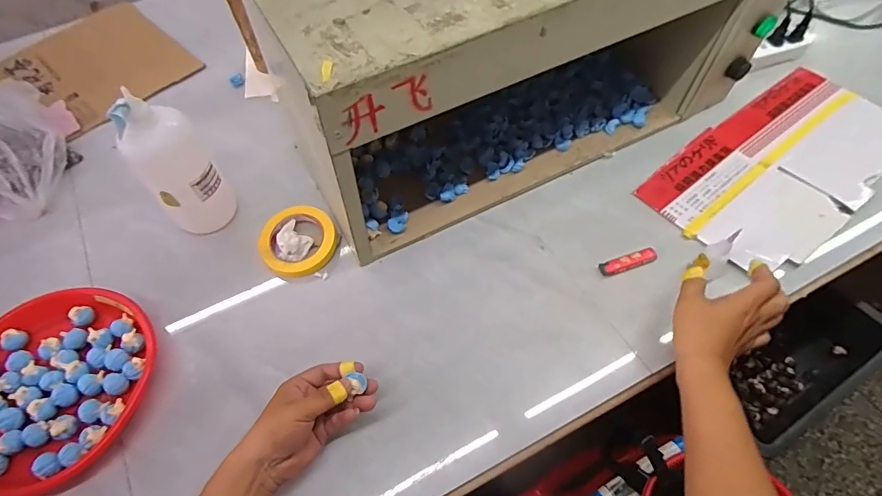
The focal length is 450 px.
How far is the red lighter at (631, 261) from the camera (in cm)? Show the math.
Edge pixels: (599, 271), (656, 252)
Physical size ~ 8.1 cm
Size in pixels = sqrt((656 - 599)**2 + (271 - 252)**2) = 60 px
Distance = focal length * physical size / size in pixels = 450 * 8.1 / 60 = 60.8 cm
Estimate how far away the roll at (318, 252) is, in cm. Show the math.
Edge pixels: (257, 242), (338, 242)
Physical size ~ 11.6 cm
Size in pixels = 338 - 257 = 81 px
Distance = focal length * physical size / size in pixels = 450 * 11.6 / 81 = 64.4 cm
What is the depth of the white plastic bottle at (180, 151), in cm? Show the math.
Edge pixels: (120, 87), (220, 229)
Physical size ~ 23.6 cm
Size in pixels = sqrt((220 - 120)**2 + (229 - 87)**2) = 174 px
Distance = focal length * physical size / size in pixels = 450 * 23.6 / 174 = 61.0 cm
